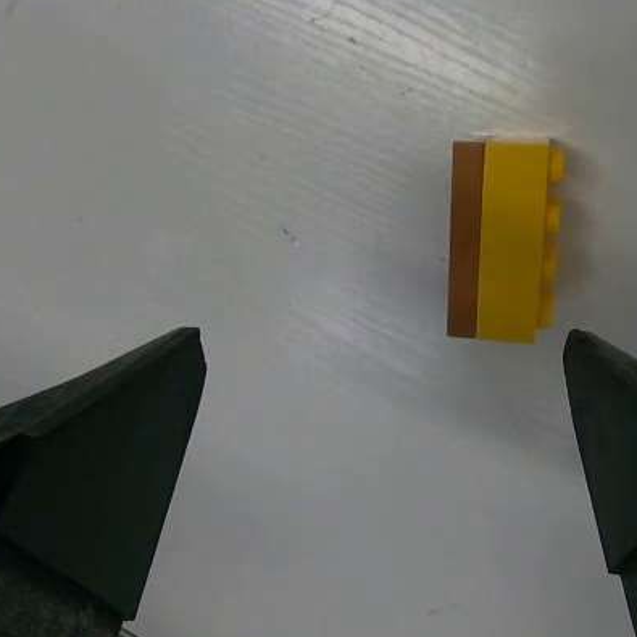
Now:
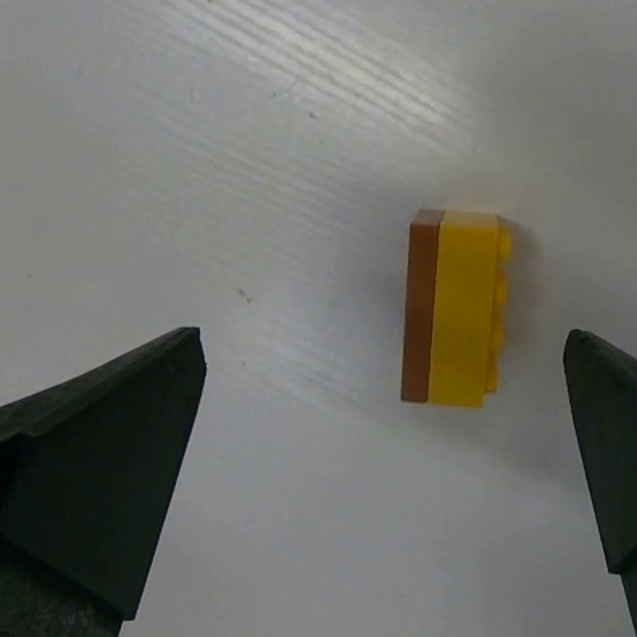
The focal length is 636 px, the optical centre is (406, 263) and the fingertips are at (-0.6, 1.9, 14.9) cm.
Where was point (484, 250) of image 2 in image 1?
[534, 174]
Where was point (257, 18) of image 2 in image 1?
out of view
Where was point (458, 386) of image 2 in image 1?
[508, 320]
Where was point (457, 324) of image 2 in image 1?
[505, 256]
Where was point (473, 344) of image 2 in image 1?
[523, 275]
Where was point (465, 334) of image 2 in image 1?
[514, 265]
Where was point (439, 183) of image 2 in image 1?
[486, 105]
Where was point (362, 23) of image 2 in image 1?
out of view
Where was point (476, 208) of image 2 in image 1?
[526, 132]
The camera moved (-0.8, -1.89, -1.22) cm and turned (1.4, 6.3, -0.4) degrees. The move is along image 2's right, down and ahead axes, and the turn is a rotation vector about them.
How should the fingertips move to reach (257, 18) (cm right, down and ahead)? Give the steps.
Match in image 1: out of view, so can't triangulate
Estimated depth ≈ 22.7 cm
Right of the camera = (x - centre x) * depth / focal length = (257 - 406) * 22.7 / 636 = -5.3 cm
Down from the camera = (y - centre y) * depth / focal length = (18 - 263) * 22.7 / 636 = -8.7 cm
From the fingertips = (right, down, depth) - fingertips = (-5.3, -8.7, 22.7) - (-0.6, 1.9, 14.9) = (-4.7, -10.6, 7.8) cm
Between the fingers? no
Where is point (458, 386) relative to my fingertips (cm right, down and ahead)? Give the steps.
Match in image 1: (508, 320)
Lens distortion: small
Corrected for the turn = (508, 320) rotated by (-1.4, -6.3, 0.4) degrees = (437, 335)
Shift in y = 335 - 386 = -51 px
Pixels from centre = 335 - 263 = 72 px
Depth = (focal length * move down - pixels from centre * move ahead) / shift = (636 * (-1.89) - 72 * (-1.22)) / (-51) = (-1202.04 - (-87.84)) / (-51) = -1114.2 / (-51) = 21.8 cm
Right of the camera = (x - centre x) * depth / focal length = (458 - 406) * 21.8 / 636 = 1.8 cm
Down from the camera = (y - centre y) * depth / focal length = (386 - 263) * 21.8 / 636 = 4.2 cm
From the fingertips = (right, down, depth) - fingertips = (1.8, 4.2, 21.8) - (-0.6, 1.9, 14.9) = (2.4, 2.3, 6.9) cm
Between the fingers? no
